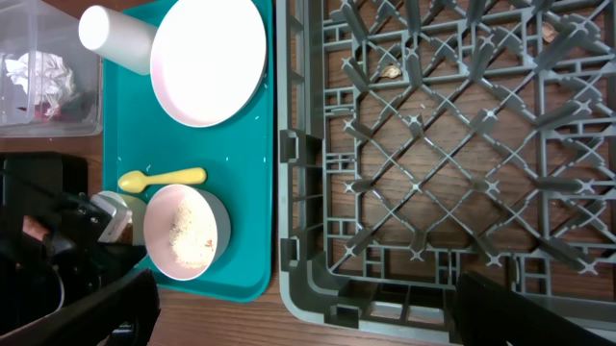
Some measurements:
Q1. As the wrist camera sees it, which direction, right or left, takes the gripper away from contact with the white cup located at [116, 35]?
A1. right

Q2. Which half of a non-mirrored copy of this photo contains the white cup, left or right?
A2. left

